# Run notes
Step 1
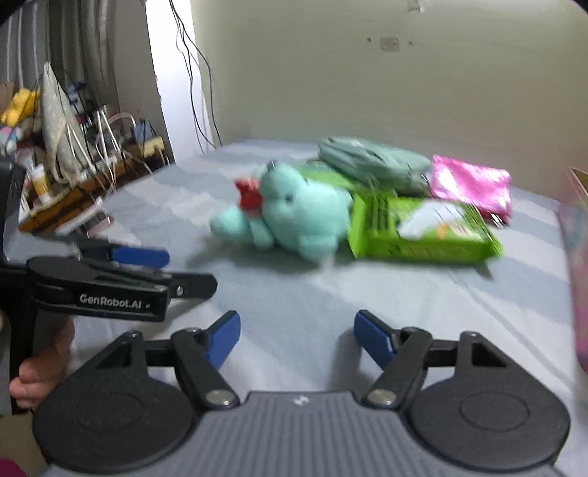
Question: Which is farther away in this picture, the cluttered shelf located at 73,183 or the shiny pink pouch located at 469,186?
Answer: I'd go with the cluttered shelf.

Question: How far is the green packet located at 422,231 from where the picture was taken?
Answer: Estimated at 0.191 m.

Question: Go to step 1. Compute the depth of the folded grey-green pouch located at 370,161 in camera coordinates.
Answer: 0.250 m.

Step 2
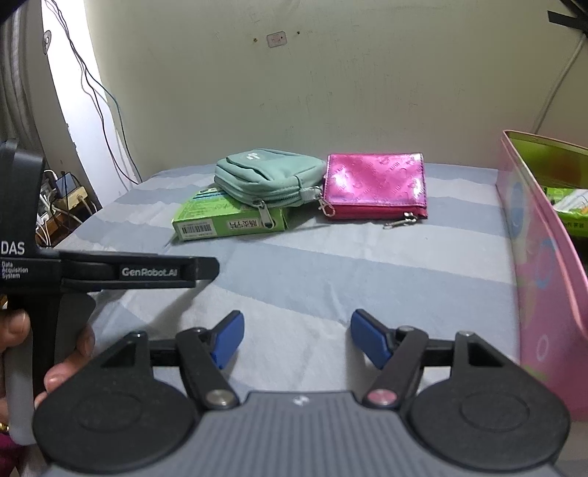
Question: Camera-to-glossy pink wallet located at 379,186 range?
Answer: Somewhere near 0.226 m.

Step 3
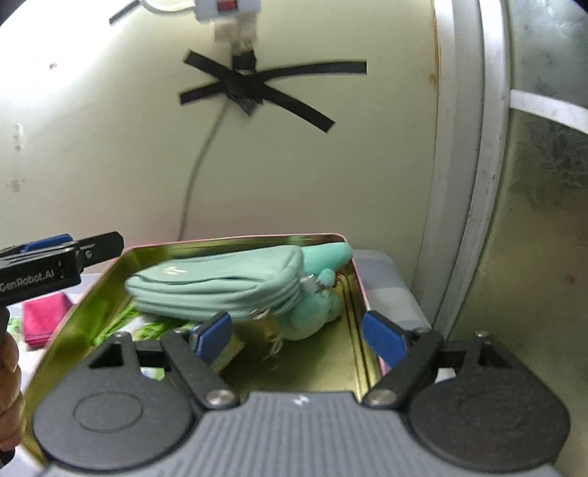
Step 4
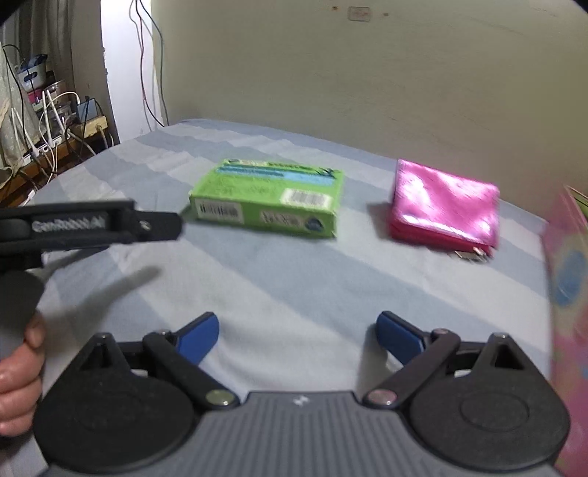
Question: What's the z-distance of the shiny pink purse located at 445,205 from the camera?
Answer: Approximately 0.172 m.

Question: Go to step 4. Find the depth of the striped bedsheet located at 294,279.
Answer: It's roughly 0.154 m from the lens.

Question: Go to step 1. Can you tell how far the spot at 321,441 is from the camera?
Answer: 0.044 m.

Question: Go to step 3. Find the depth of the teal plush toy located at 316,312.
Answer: Its depth is about 0.214 m.

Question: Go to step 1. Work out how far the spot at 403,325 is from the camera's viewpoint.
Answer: It's roughly 0.160 m from the lens.

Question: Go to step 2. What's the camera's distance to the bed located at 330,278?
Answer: Estimated at 0.187 m.

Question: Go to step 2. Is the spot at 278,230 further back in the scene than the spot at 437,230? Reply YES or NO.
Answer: YES

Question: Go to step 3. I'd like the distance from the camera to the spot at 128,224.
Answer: Roughly 0.328 m from the viewpoint.

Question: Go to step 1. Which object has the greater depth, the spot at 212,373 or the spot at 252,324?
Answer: The spot at 252,324 lies farther out.

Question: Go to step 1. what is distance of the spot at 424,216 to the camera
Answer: Roughly 0.203 m.

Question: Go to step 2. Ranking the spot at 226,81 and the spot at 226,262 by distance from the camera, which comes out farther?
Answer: It would be the spot at 226,81.

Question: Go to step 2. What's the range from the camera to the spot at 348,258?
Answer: It's about 0.201 m away.

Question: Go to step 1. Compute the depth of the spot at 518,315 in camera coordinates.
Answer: 0.147 m.

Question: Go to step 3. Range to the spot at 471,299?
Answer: It's 0.305 m away.

